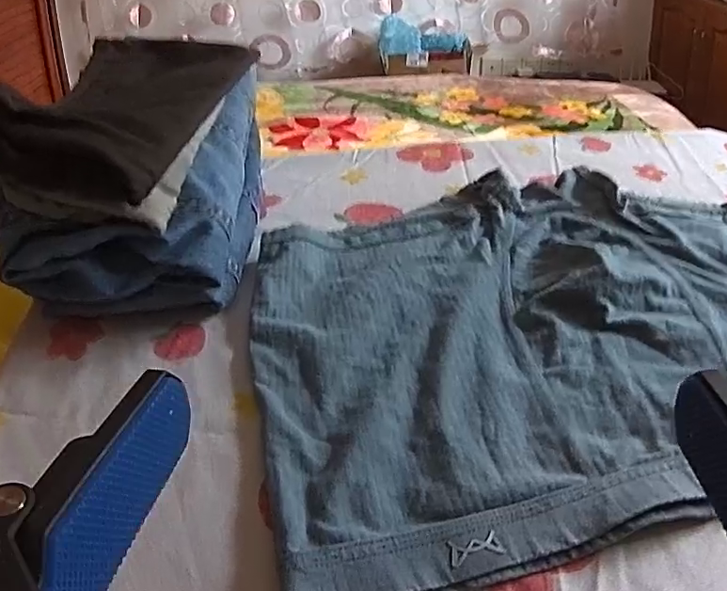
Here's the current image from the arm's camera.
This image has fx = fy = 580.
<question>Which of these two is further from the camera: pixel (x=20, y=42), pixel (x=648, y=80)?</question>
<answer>Pixel (x=648, y=80)</answer>
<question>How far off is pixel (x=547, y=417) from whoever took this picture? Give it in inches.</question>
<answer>About 10.9 in</answer>
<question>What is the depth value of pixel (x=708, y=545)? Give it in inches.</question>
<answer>About 8.3 in</answer>
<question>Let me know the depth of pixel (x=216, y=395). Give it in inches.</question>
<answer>About 12.1 in</answer>
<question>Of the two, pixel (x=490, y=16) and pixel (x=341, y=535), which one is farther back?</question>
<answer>Pixel (x=490, y=16)</answer>
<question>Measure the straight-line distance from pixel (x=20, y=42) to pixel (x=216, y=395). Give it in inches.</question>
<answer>About 43.0 in</answer>
